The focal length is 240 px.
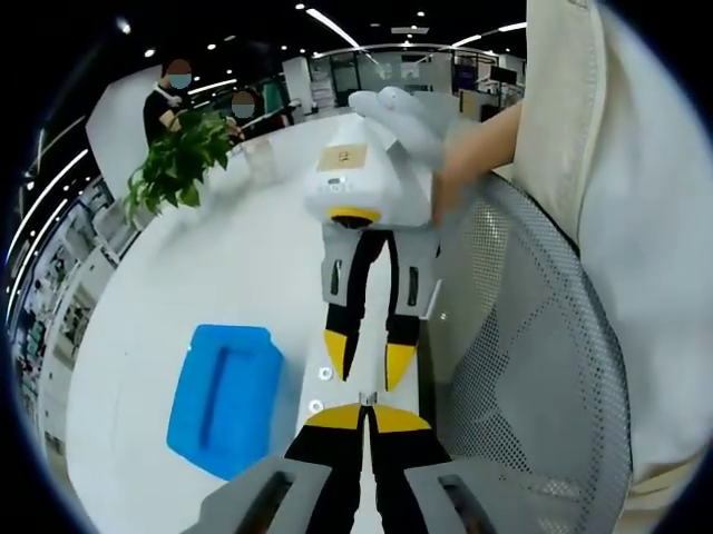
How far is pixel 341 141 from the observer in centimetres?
9.7

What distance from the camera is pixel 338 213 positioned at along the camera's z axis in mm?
107

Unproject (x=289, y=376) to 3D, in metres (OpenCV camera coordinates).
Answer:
(-0.094, 0.100, 0.247)

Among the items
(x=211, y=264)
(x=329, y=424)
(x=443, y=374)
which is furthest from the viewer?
(x=211, y=264)

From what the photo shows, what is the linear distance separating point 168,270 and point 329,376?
0.512 metres

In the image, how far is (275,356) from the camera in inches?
9.59

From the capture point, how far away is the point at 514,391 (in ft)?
0.541

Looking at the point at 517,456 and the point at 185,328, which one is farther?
the point at 185,328

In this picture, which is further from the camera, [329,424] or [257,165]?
[257,165]

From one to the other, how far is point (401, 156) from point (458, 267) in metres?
0.185

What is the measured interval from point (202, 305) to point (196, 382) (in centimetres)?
16.8

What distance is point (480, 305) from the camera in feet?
0.741

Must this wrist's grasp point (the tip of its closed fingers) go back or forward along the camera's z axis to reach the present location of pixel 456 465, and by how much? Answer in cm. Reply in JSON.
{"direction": "back", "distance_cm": 6.5}

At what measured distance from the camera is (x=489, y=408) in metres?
0.182

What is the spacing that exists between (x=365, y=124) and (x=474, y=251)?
0.613 ft

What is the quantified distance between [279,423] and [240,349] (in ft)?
0.372

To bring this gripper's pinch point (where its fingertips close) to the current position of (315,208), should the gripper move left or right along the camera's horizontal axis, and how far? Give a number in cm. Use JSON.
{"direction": "left", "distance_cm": 3.0}

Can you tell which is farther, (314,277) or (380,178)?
(314,277)

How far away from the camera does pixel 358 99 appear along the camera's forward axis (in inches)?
3.44

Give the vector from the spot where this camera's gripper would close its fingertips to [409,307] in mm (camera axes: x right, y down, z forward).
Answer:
(23, -47, 44)

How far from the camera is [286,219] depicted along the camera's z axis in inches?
17.72

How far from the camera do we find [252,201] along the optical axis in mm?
541

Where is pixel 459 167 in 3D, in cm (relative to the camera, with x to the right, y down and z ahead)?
(7.9, -10.9, 17.8)

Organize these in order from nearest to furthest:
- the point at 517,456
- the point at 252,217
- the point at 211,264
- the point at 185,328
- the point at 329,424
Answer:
the point at 329,424 < the point at 517,456 < the point at 185,328 < the point at 211,264 < the point at 252,217

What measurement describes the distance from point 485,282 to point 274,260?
32.1 cm

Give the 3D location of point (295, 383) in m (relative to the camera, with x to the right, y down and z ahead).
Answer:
(-0.084, 0.105, 0.241)

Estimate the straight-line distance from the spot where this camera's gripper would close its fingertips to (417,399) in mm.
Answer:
122
